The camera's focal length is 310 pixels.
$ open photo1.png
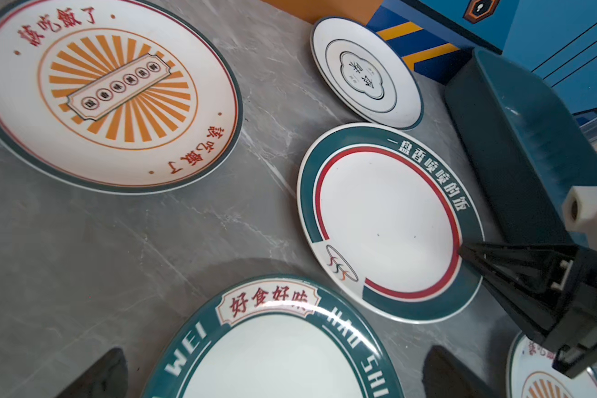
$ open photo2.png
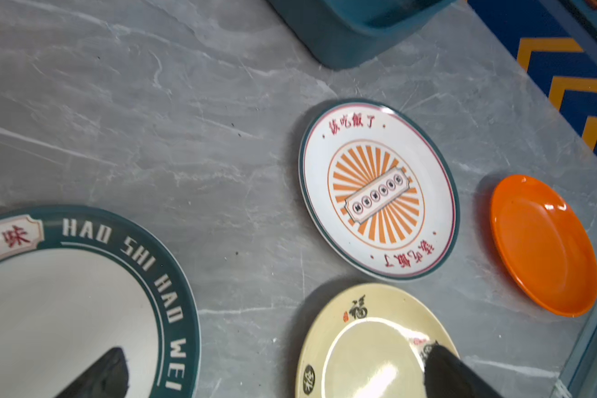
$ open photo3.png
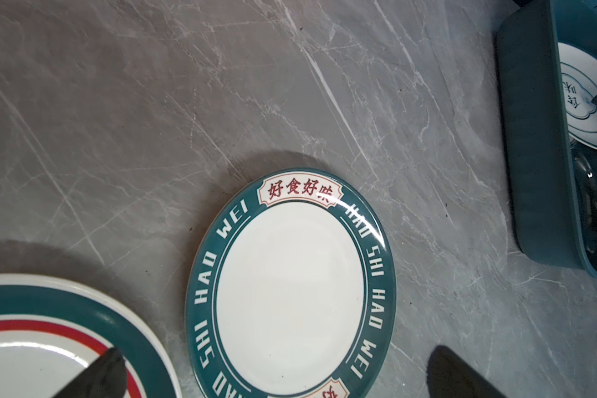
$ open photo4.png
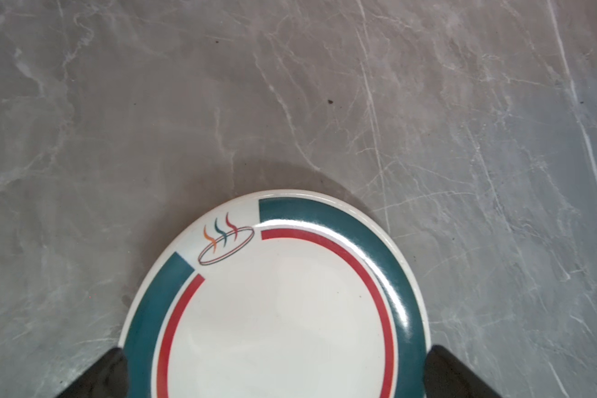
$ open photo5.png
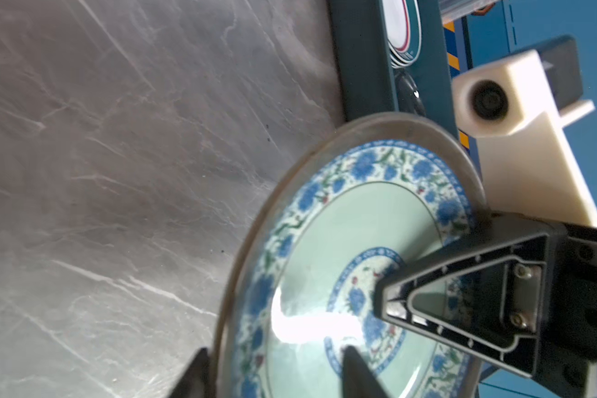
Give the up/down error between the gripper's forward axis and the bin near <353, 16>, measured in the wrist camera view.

Up by 9.6 centimetres.

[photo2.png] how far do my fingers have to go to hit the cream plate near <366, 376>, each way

Right by 7.2 centimetres; down by 15.0 centimetres; forward by 9.5 centimetres.

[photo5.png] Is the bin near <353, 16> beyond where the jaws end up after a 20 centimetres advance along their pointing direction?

Yes.

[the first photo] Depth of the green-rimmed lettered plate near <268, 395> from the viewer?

19.3 centimetres.

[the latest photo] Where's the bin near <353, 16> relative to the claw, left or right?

Right.

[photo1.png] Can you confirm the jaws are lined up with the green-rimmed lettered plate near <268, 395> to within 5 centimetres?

No.

